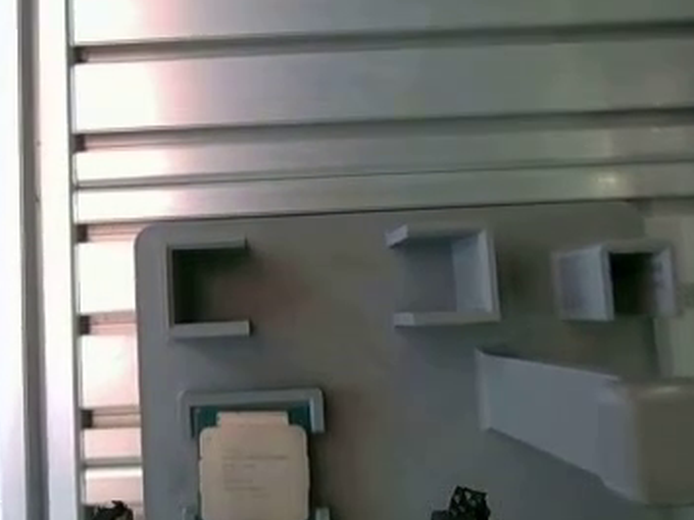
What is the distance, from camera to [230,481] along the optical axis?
1.005 ft

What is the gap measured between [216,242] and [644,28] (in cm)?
21.8

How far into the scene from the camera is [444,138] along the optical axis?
13.75 inches

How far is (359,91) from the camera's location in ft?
1.13

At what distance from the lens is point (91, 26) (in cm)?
33.2

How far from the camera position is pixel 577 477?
13.48 inches

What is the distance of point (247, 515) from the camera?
30.7 centimetres

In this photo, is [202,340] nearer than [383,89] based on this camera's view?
Yes

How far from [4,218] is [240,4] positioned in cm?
14.1

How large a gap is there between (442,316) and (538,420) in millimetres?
49

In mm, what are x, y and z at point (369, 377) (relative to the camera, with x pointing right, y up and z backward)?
(9, -49, -332)

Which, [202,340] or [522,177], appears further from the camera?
[522,177]

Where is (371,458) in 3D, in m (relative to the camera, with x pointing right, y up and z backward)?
(0.009, -0.082, -0.330)

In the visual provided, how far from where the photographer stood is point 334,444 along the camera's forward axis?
0.33 metres

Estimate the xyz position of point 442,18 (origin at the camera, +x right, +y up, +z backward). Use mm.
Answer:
(42, 108, -351)

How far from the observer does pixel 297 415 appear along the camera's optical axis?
1.036 feet

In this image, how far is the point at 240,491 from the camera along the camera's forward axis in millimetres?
307

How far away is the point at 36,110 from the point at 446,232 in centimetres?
18.6

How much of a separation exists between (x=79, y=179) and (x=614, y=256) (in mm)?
222

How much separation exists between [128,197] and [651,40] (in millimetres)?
243

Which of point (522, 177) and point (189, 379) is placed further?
point (522, 177)
